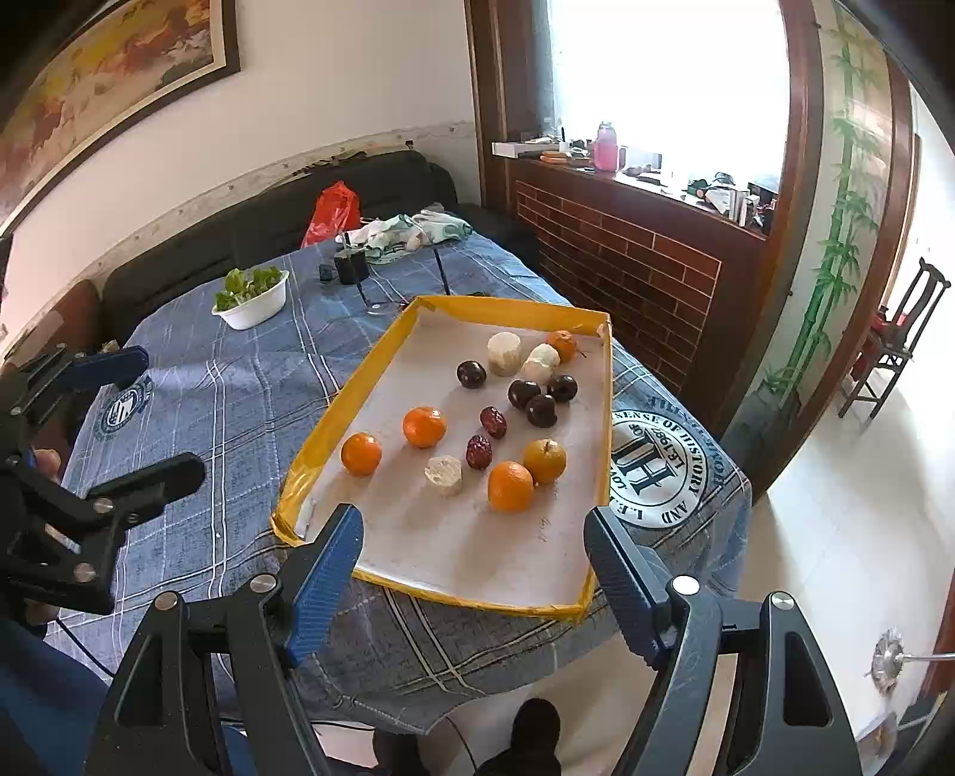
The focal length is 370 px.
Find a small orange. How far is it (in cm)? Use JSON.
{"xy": [422, 427], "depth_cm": 30.3}
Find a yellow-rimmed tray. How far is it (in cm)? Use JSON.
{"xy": [455, 551], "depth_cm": 25.2}
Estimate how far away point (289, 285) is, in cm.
62.2
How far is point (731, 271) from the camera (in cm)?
67.2
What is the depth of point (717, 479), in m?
0.271
